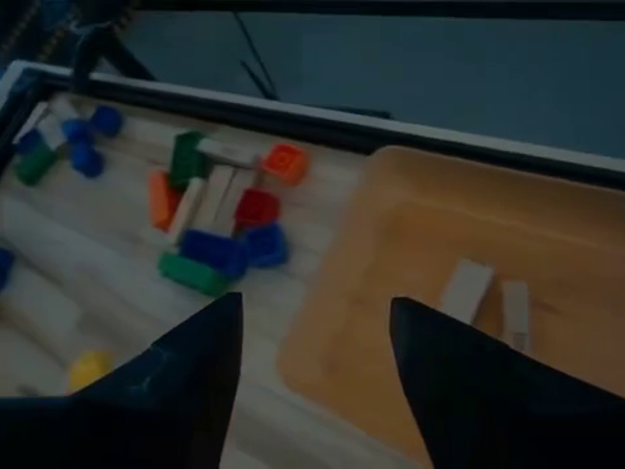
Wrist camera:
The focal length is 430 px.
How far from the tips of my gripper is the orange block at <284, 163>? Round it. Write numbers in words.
Thirty centimetres.

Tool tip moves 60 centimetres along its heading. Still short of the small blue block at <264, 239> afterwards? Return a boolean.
False

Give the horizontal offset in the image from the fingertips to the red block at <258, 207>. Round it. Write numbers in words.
Three centimetres left.

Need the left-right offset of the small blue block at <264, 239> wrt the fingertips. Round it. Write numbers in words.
Three centimetres left.

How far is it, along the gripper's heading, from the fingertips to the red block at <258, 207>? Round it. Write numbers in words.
Twenty-eight centimetres.

